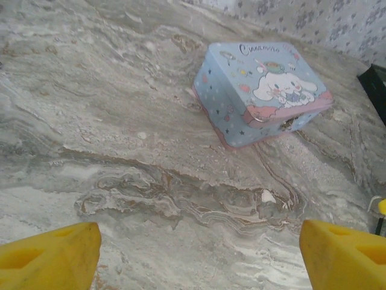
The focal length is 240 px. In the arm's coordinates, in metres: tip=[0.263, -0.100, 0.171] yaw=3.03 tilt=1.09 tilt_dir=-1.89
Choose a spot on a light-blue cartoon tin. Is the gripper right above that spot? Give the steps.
Light-blue cartoon tin: at (259, 94)
Spot straight below the gripper: (136, 275)
Error right in the image: about 0.110 m
Error up in the image: about 0.194 m
Image right, in the arm's axes = (cos(yaw), sin(yaw)) = (cos(3.03), sin(3.03)) = (-0.994, 0.111)
Image up, in the arm's axes = (-sin(yaw), cos(yaw)) = (-0.111, -0.994)
Move = error right * image right + error up * image up = 0.110 * (-0.994, 0.111) + 0.194 * (-0.111, -0.994) = (-0.131, -0.181) m
Target = tip + move = (0.263, -0.100) + (-0.131, -0.181) = (0.132, -0.281) m
Length of the move = sqrt((-0.131)^2 + (-0.181)^2) = 0.223 m
Lined up (within 0.02 m)? 0.223 >= 0.02, so no
